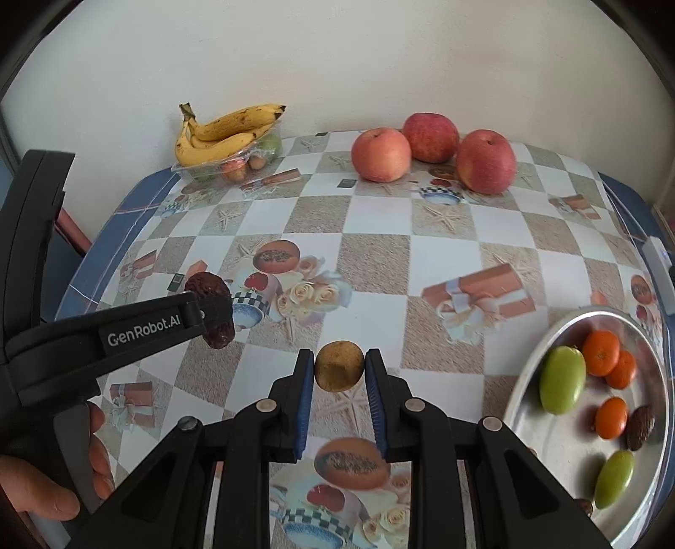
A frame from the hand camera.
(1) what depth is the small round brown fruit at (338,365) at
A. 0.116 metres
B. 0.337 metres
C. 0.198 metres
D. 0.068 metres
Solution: A.
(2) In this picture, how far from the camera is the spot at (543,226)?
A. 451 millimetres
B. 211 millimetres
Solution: B.
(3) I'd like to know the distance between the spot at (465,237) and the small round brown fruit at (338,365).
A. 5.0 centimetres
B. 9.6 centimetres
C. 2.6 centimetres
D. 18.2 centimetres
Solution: D.
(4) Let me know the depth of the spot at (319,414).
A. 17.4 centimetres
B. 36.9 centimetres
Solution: A.
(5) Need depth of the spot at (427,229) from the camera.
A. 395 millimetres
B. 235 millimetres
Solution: B.
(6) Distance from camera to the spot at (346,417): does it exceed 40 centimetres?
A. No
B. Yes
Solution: A.
